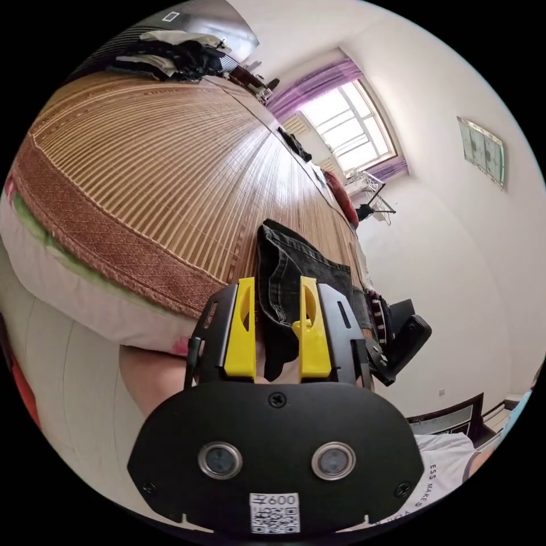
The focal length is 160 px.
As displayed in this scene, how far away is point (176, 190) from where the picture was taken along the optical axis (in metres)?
0.319

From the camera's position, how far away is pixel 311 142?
4550mm

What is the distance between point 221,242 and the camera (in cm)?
39.0

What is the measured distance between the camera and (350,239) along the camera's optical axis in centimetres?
187.4

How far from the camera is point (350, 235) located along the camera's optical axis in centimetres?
195.1

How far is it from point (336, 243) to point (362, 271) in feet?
1.867

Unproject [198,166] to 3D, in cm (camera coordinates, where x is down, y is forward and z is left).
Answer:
(-35.1, 39.5, 24.4)

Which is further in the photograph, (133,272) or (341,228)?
(341,228)

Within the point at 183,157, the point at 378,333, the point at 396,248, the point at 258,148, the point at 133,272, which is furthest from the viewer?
the point at 396,248

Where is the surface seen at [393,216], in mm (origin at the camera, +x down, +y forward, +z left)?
(-2212, 4543, -4179)

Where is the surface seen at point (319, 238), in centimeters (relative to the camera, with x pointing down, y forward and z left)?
(-27.4, 103.7, -29.0)

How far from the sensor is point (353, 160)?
4986 mm

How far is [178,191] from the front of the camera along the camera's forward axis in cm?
32.4

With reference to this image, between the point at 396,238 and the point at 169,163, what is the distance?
590.9cm

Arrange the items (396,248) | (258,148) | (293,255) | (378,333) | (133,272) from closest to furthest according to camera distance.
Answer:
(133,272), (293,255), (258,148), (378,333), (396,248)

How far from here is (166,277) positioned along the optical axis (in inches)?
10.35

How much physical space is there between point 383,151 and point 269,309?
26.478 ft

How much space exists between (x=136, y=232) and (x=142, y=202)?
7.6 centimetres

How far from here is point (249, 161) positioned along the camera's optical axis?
0.663m

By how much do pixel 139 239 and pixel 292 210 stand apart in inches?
29.33

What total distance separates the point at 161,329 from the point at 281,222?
596mm

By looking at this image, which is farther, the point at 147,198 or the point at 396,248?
the point at 396,248

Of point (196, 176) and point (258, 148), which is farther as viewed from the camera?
point (258, 148)
